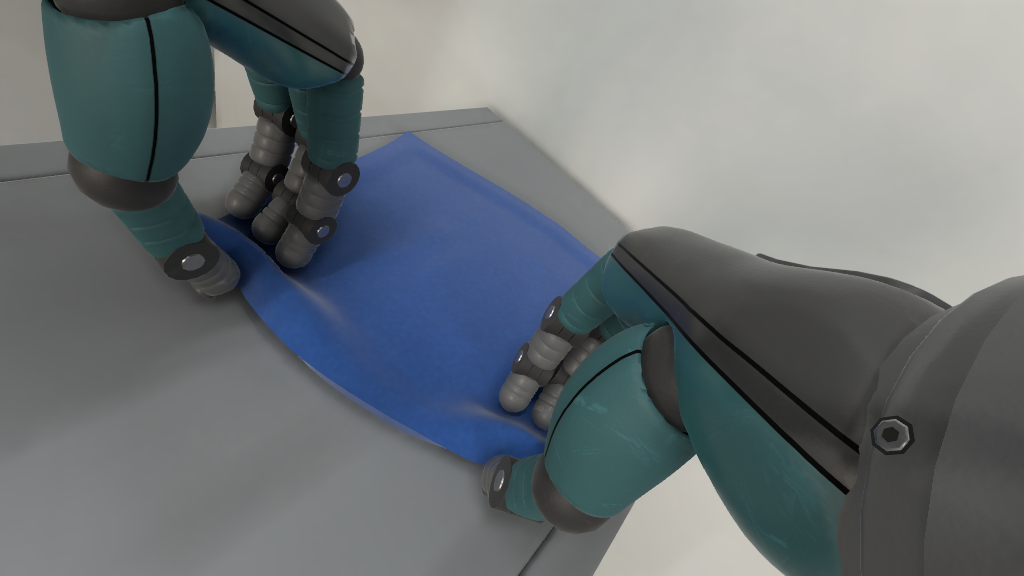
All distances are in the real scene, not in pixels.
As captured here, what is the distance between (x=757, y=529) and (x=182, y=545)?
0.476 feet

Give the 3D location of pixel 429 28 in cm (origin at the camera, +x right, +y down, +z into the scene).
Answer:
(-7.9, -24.8, 41.8)

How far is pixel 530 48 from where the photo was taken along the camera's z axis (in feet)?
1.190

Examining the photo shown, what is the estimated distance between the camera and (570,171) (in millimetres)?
380

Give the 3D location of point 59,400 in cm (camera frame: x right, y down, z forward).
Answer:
(-13.6, 3.4, 13.1)

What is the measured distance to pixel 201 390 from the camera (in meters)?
0.149

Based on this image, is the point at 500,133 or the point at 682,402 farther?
the point at 500,133

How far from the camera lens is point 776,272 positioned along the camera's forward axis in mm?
76

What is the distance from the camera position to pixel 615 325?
0.170 metres

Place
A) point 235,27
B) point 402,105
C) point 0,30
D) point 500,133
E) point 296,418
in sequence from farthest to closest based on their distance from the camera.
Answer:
point 0,30, point 402,105, point 500,133, point 296,418, point 235,27

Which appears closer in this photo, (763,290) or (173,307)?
(763,290)

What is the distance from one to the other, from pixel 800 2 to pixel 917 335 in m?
0.288

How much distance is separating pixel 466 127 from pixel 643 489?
317 millimetres

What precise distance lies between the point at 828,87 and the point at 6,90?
0.878 meters

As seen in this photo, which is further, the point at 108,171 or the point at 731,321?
the point at 108,171

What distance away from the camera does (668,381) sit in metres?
0.083

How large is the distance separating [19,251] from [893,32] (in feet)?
1.328

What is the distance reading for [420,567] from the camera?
143 millimetres

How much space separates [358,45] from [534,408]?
0.151 m

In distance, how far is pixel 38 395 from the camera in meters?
0.130

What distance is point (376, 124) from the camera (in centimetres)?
30.0

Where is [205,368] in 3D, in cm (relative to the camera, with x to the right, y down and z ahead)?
(-10.8, 2.8, 15.4)

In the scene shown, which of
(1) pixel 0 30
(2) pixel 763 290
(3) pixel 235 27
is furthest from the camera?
(1) pixel 0 30
